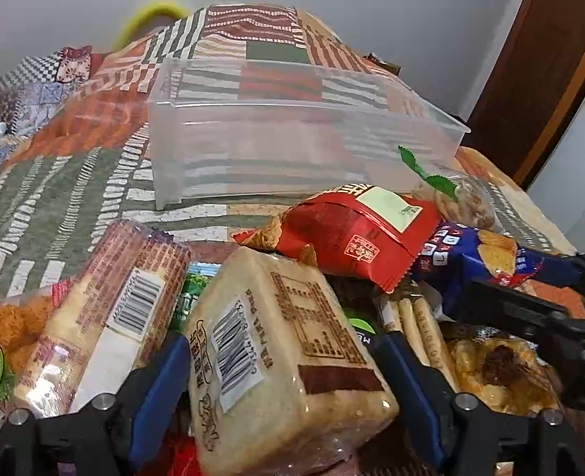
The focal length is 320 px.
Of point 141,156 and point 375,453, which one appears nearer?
point 375,453

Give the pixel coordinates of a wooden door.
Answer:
[542, 47]

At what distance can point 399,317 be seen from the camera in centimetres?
12.9

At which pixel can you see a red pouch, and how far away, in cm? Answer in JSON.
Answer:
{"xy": [354, 236], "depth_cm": 14.7}

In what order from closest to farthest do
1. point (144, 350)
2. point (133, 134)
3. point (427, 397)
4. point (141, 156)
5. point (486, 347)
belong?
point (427, 397), point (144, 350), point (486, 347), point (141, 156), point (133, 134)

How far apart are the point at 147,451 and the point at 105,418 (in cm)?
1.3

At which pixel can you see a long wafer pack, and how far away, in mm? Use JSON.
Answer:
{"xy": [118, 309], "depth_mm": 104}

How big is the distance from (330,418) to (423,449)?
0.03 metres

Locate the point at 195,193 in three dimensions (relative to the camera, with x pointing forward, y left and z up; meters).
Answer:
(0.213, 0.067, 0.031)

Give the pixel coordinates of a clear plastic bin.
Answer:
(286, 136)

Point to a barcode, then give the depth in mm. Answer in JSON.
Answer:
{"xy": [237, 352], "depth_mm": 90}

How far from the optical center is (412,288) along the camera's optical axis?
142 millimetres

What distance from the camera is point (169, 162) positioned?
0.19 metres

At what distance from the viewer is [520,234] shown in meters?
0.27

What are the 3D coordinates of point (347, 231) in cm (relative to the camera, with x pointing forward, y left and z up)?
(15.0, -2.6, 0.3)

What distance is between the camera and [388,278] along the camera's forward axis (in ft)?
0.43

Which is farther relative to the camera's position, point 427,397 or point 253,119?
point 253,119

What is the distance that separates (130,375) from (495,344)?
0.15 meters

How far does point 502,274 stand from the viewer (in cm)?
12.4

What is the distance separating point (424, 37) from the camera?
157.0 cm

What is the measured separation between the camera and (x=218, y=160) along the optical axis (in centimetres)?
20.2

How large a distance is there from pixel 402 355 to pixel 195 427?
2.82 inches
